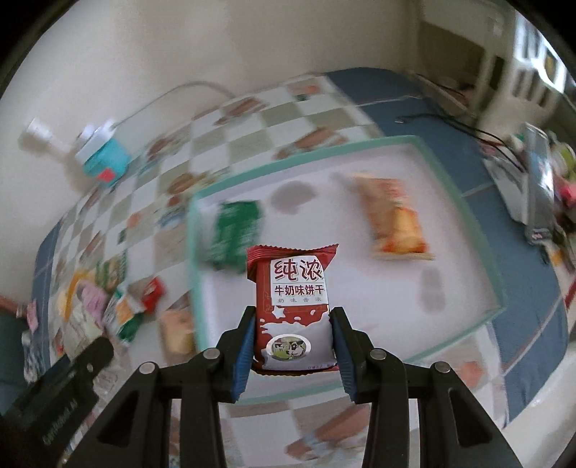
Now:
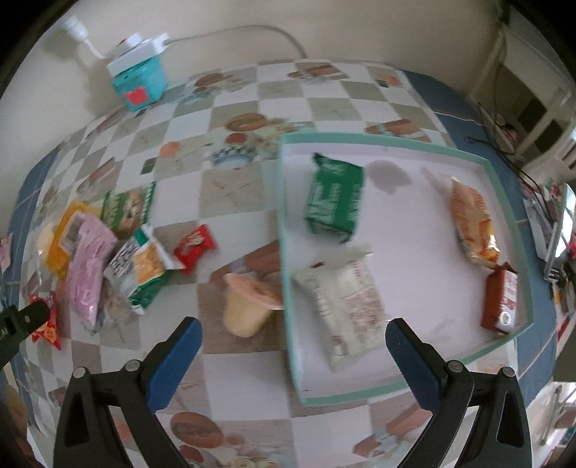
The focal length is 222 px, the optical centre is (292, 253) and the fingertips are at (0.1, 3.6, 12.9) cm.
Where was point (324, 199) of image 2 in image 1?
[220, 241]
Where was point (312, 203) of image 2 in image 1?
[212, 246]
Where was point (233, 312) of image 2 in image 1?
[168, 338]
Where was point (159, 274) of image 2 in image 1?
[131, 317]
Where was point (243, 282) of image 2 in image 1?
[174, 317]
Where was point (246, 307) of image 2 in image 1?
[173, 334]
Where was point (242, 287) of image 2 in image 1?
[170, 321]
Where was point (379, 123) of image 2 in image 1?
[289, 144]
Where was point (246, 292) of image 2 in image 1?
[171, 324]
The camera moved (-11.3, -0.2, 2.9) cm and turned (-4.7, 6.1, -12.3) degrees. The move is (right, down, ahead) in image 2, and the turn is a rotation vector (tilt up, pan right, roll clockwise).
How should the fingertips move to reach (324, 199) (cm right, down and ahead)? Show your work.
In image 1: (220, 241)
Lens distortion: small
With the camera's turn undone = (220, 241) rotated by (4.7, -6.1, 12.3) degrees = (199, 203)
Parallax in x = 199 - 324 = -125 px
Pixels from centre = 199 - 292 = -93 px
Depth = (focal length × move right - pixels from centre × move ahead) / parallax = (222 × (-11.3) - (-93) × 2.9) / (-125) = (-2508.6 - (-269.7)) / (-125) = -2238.9 / (-125) = 17.9 cm
Right of the camera ≈ 2.7 cm
Down from the camera ≈ -4.5 cm
From the fingertips = (right, down, depth) - fingertips = (2.7, -4.5, 17.9) - (0.1, 3.6, 12.9) = (2.6, -8.1, 5.0) cm
Would the fingertips close on that exact spot? no
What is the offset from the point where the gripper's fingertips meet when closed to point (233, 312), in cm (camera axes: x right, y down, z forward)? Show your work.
In image 1: (168, 338)
Lens distortion: too large to triangulate
Depth by eye ≈ 14.6 cm
Right of the camera ≈ -4.1 cm
Down from the camera ≈ 4.0 cm
From the fingertips = (right, down, depth) - fingertips = (-4.1, 4.0, 14.6) - (0.1, 3.6, 12.9) = (-4.2, 0.4, 1.7) cm
Would the fingertips close on that exact spot? no
